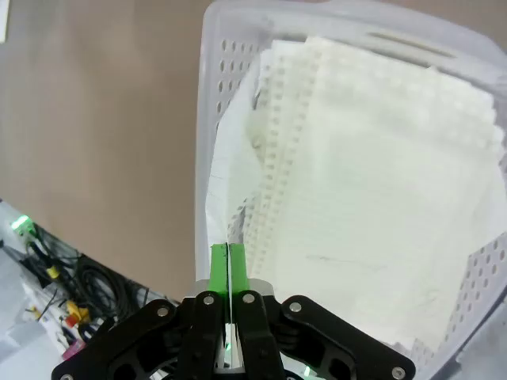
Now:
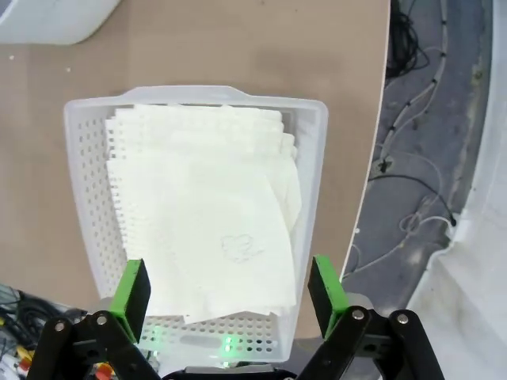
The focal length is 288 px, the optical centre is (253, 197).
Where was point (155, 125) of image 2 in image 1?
[334, 72]
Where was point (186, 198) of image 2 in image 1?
[355, 184]
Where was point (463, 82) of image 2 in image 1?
out of view
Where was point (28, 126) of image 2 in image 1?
[129, 52]
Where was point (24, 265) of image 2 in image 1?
[93, 226]
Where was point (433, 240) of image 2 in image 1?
out of view
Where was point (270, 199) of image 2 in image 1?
[465, 209]
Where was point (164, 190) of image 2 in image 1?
[326, 167]
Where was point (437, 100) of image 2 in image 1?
out of view
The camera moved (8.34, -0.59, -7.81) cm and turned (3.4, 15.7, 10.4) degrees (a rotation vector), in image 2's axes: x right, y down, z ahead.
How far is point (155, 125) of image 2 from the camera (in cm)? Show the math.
In image 1: (334, 72)
Lens distortion: too large to triangulate
Depth by eye ~ 25.8 cm
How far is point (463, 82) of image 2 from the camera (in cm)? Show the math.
In image 1: out of view, so can't triangulate
Depth by eye ~ 102.6 cm
